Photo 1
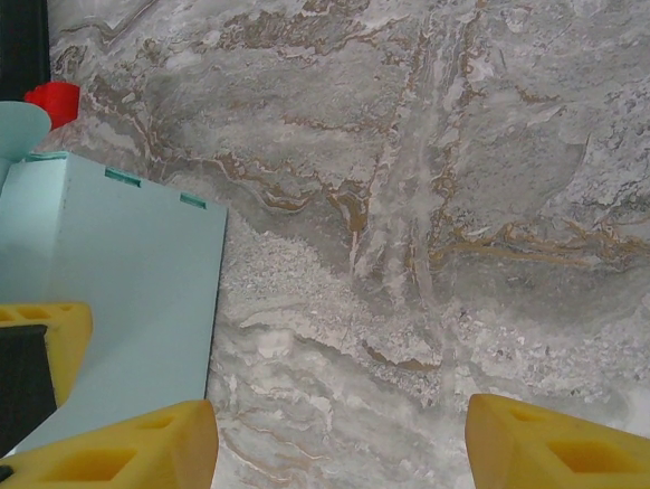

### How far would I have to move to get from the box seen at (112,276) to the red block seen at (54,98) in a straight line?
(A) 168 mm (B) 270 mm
B

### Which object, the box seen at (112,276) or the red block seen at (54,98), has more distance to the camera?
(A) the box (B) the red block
B

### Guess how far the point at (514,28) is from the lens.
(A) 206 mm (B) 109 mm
A

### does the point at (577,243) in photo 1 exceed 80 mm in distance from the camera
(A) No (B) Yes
B

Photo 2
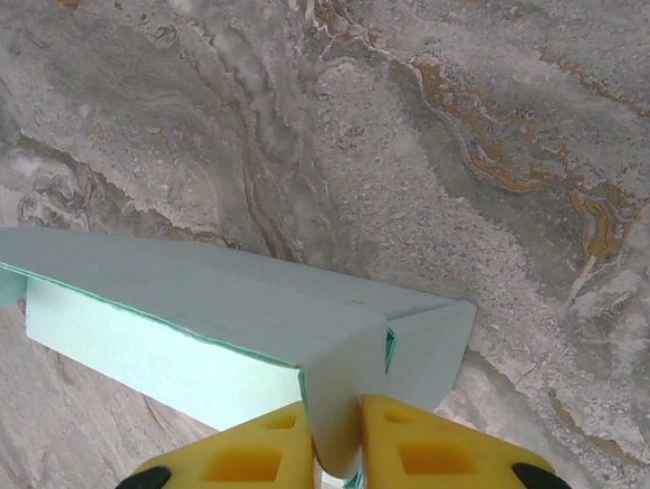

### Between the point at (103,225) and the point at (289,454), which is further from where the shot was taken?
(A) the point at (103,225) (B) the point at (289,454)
A

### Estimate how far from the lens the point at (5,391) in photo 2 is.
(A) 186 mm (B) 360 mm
B

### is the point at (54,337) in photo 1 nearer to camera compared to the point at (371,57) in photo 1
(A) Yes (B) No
A

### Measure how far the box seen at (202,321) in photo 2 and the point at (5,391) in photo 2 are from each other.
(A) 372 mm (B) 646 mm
A

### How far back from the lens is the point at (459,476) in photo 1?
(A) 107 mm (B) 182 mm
B

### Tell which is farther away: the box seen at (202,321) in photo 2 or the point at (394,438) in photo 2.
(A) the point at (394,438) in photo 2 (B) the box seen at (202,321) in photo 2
B

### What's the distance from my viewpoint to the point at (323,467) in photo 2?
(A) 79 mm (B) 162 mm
A

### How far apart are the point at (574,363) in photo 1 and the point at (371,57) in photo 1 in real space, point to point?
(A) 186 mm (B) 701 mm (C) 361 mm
A

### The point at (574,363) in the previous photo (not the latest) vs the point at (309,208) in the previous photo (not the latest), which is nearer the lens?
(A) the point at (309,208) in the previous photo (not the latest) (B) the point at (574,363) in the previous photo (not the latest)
B

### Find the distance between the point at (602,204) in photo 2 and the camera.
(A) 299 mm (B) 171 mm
B

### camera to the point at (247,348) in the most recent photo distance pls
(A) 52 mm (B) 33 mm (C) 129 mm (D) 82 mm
D

